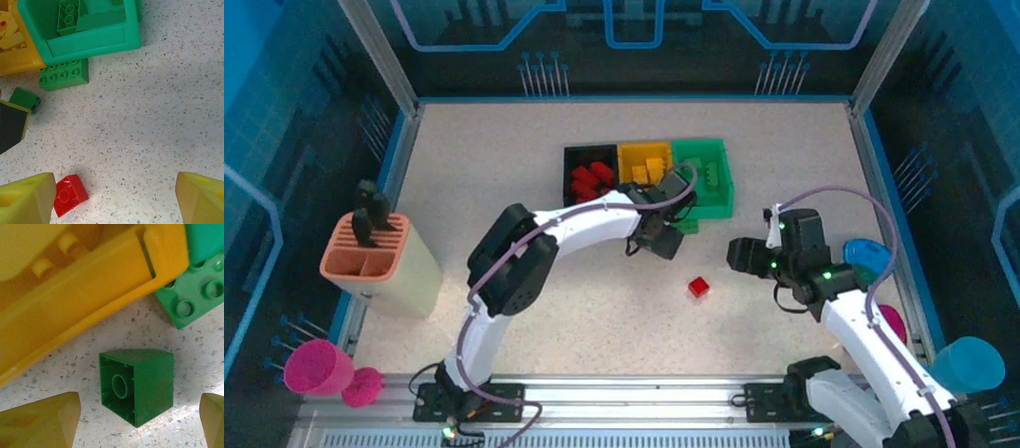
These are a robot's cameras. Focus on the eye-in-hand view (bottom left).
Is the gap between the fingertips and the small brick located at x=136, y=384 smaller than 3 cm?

Yep

